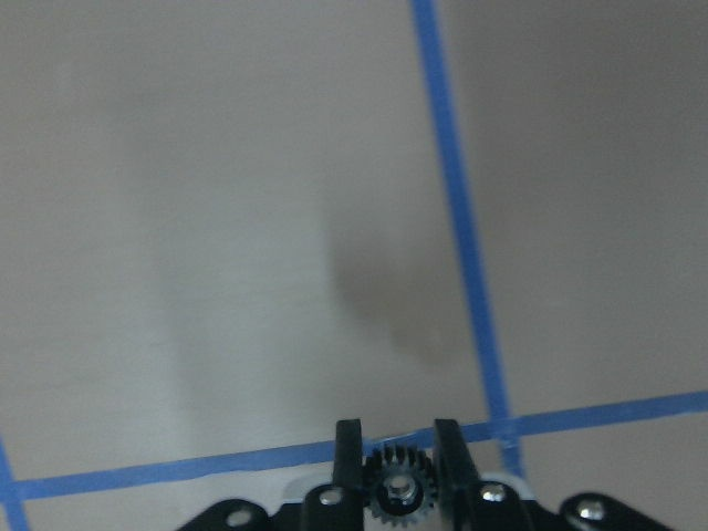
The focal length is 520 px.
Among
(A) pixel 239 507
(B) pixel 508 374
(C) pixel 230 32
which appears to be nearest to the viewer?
(A) pixel 239 507

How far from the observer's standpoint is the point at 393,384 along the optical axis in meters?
0.253

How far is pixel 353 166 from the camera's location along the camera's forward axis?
0.772 ft

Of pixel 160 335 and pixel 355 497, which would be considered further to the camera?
pixel 160 335

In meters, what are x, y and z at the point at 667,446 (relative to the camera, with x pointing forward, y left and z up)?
(0.255, -0.151, -0.090)

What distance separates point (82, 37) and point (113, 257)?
99mm

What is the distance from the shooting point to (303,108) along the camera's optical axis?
0.759 feet

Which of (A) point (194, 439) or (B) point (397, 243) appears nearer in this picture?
(B) point (397, 243)

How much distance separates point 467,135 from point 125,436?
223mm

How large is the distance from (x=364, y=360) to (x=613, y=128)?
0.155 metres

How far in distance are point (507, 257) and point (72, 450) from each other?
239 mm

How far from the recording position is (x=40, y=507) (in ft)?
0.886

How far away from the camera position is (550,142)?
0.758 feet

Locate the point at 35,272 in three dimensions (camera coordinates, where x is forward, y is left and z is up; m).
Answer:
(0.248, 0.157, -0.003)

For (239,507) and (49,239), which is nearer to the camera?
(239,507)

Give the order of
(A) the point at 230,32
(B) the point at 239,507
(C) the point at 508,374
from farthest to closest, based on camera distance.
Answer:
1. (C) the point at 508,374
2. (A) the point at 230,32
3. (B) the point at 239,507

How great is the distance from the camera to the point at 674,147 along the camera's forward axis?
0.230m

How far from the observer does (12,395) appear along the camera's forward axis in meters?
0.260

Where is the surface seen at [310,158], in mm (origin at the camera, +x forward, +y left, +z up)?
(235, 24, 49)

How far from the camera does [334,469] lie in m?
0.132

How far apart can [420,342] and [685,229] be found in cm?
13.2

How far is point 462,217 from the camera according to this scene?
23.9 cm

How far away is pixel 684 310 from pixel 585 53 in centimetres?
12.7
